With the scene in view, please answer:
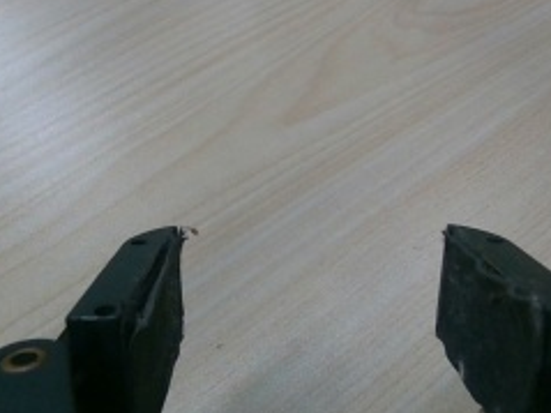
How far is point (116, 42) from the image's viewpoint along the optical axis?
23.4 cm

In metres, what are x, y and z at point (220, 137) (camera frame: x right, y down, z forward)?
(-0.021, -0.026, 0.190)

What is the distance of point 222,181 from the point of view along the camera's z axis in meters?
0.18

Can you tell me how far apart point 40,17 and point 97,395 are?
0.779 feet

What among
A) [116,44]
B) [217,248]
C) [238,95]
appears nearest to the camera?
[217,248]

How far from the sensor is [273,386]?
0.435ft

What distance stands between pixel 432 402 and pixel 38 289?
122mm

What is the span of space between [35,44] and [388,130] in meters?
0.17

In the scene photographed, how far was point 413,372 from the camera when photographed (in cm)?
13.1

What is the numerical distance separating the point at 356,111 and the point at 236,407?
116 millimetres

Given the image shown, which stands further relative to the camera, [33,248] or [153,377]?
[33,248]

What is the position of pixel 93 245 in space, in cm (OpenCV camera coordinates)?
(-6.1, 1.3, 16.6)

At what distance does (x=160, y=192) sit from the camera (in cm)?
17.7

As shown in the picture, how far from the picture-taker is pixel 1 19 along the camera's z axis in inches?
10.02

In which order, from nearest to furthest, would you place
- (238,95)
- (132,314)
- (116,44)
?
(132,314) < (238,95) < (116,44)

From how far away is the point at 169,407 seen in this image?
132 mm

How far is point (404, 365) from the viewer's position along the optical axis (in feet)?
0.43

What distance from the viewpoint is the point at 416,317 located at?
0.461 feet

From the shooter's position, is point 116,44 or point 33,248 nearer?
point 33,248

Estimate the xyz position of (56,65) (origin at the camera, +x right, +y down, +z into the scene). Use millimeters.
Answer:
(-99, -63, 228)

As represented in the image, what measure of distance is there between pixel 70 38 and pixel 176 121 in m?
0.09

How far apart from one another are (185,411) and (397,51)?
6.34 inches
